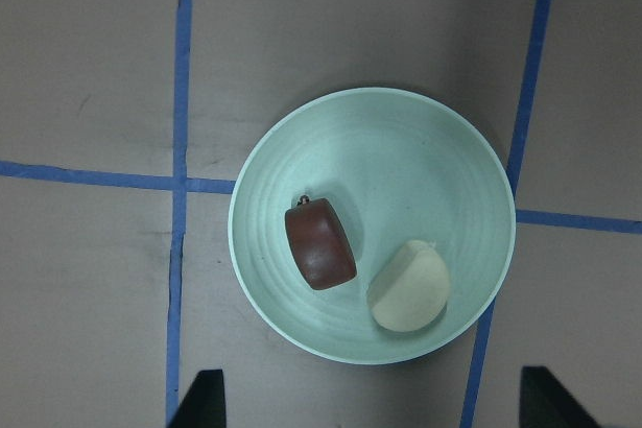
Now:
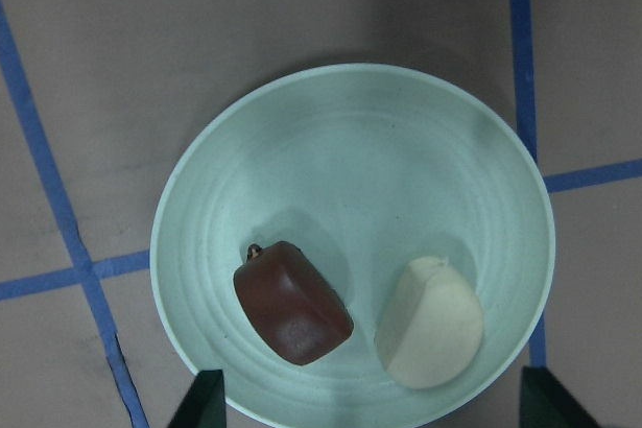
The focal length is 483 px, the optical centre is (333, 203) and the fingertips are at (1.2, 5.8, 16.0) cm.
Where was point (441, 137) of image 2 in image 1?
[453, 159]
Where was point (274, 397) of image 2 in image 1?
[282, 313]
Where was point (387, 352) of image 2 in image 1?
[375, 297]
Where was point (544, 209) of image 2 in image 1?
[510, 230]
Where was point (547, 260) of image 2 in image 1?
[503, 266]
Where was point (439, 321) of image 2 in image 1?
[419, 281]
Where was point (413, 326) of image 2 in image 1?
[400, 279]
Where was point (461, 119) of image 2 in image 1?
[471, 151]
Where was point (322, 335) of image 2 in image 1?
[336, 269]
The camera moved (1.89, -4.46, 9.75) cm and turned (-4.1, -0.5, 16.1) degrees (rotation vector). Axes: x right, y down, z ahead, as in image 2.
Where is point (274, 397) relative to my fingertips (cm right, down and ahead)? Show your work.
In image 1: (282, 313)
Lens distortion: small
Without the rotation = (282, 313) rotated by (4.1, 0.5, -16.1) degrees = (314, 287)
Parallax in y = 287 − 397 = -110 px
Pixels from centre = 287 − 203 = 84 px
Depth = (focal length × move down − pixels from centre × move ahead) ÷ parallax = (483 × (-4.46) − 84 × 9.75) ÷ (-110) = (-2154.18 − 819) ÷ (-110) = -2973.18 ÷ (-110) = 27.0 cm
Right of the camera = (x − centre x) × depth ÷ focal length = (274 − 333) × 27.0 ÷ 483 = -3.3 cm
Down from the camera = (y − centre y) × depth ÷ focal length = (397 − 203) × 27.0 ÷ 483 = 10.8 cm
Offset = (right, down, depth) − fingertips = (-3.3, 10.8, 27.0) − (1.2, 5.8, 16.0) = (-4.5, 5.0, 11.0) cm
If I closed now, would that point be between the fingertips? no
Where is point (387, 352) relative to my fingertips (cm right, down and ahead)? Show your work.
In image 1: (375, 297)
Lens distortion: small
Without the rotation = (375, 297) rotated by (4.1, 0.5, -16.1) degrees = (398, 246)
Parallax in y = 246 − 352 = -106 px
Pixels from centre = 246 − 203 = 43 px
Depth = (focal length × move down − pixels from centre × move ahead) ÷ parallax = (483 × (-4.46) − 43 × 9.75) ÷ (-106) = (-2154.18 − 419.25) ÷ (-106) = -2573.43 ÷ (-106) = 24.3 cm
Right of the camera = (x − centre x) × depth ÷ focal length = (387 − 333) × 24.3 ÷ 483 = 2.7 cm
Down from the camera = (y − centre y) × depth ÷ focal length = (352 − 203) × 24.3 ÷ 483 = 7.5 cm
Offset = (right, down, depth) − fingertips = (2.7, 7.5, 24.3) − (1.2, 5.8, 16.0) = (1.5, 1.7, 8.3) cm
If I closed now, would that point be between the fingertips? no
